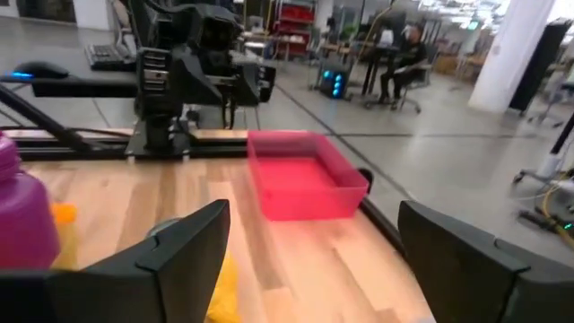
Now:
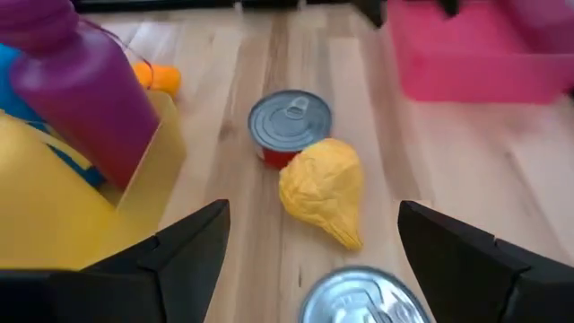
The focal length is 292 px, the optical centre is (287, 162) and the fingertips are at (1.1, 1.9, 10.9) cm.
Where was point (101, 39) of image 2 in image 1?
[30, 182]
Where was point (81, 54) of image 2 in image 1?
[10, 192]
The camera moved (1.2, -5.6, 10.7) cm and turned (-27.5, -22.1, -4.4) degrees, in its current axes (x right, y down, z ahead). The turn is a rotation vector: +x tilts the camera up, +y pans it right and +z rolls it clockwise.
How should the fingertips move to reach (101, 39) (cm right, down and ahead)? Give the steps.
Match in image 1: (30, 182)
Lens distortion: small
Corrected for the turn = (30, 182) rotated by (27.5, 22.1, 4.4) degrees = (177, 31)
Disparity in x = 177 - 101 = 76 px
Pixels from centre = 177 - 287 = -110 px
Depth = (focal length × move right - pixels from centre × move ahead) / disparity = (292 × 1.2 - (-110) × 10.7) / 76 = (350.4 - (-1177)) / 76 = 1527.4 / 76 = 20.1 cm
Right of the camera = (x - centre x) × depth / focal length = (101 - 287) × 20.1 / 292 = -12.8 cm
Down from the camera = (y - centre y) × depth / focal length = (39 - 162) × 20.1 / 292 = -8.5 cm
From the fingertips = (right, down, depth) - fingertips = (-12.8, -8.5, 20.1) - (1.1, 1.9, 10.9) = (-13.9, -10.4, 9.2) cm
Between the fingers? no
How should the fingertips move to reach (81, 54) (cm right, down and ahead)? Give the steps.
Match in image 1: (10, 192)
Lens distortion: small
Corrected for the turn = (10, 192) rotated by (27.5, 22.1, 4.4) degrees = (165, 40)
Disparity in x = 165 - 81 = 84 px
Pixels from centre = 165 - 287 = -122 px
Depth = (focal length × move right - pixels from centre × move ahead) / disparity = (292 × 1.2 - (-122) × 10.7) / 84 = (350.4 - (-1305.4)) / 84 = 1655.8 / 84 = 19.7 cm
Right of the camera ≈ -14.0 cm
Down from the camera ≈ -7.4 cm
From the fingertips = (right, down, depth) - fingertips = (-14.0, -7.4, 19.7) - (1.1, 1.9, 10.9) = (-15.1, -9.3, 8.8) cm
Between the fingers? no
